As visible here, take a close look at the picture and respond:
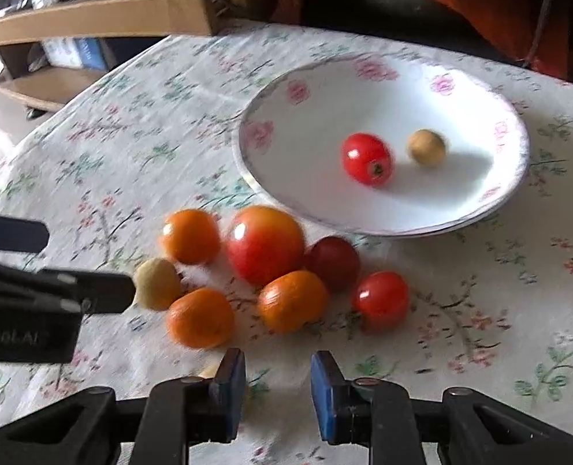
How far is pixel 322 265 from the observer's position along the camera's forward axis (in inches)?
8.38

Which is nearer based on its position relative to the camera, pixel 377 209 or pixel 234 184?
pixel 377 209

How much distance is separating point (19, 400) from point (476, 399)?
0.764ft

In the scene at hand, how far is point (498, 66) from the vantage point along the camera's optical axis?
0.340 m

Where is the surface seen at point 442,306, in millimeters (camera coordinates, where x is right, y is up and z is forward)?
(80, -37, 208)

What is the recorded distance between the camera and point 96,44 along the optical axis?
68.7 cm

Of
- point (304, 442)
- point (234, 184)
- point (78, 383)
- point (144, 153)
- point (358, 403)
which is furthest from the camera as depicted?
point (144, 153)

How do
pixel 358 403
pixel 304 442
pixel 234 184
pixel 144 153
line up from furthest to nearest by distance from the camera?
pixel 144 153 > pixel 234 184 > pixel 304 442 > pixel 358 403

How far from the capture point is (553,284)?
0.663 ft

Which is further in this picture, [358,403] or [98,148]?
[98,148]

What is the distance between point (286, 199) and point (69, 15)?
524mm

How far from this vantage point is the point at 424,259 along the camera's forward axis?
0.228 m

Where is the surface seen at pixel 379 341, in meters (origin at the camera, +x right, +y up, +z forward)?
(0.046, -0.053, 0.202)

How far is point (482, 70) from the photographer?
13.31 inches

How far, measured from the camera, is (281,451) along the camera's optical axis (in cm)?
17.3

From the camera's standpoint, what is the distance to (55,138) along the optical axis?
34.5cm

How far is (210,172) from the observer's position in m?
0.294

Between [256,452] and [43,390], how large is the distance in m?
0.126

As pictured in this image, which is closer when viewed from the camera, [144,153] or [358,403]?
[358,403]

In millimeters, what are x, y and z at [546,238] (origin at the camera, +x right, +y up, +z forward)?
(154, -1, 222)

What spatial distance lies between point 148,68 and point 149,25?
0.108 meters

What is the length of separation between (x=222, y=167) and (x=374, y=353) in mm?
167

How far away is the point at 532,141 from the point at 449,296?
15.3 cm
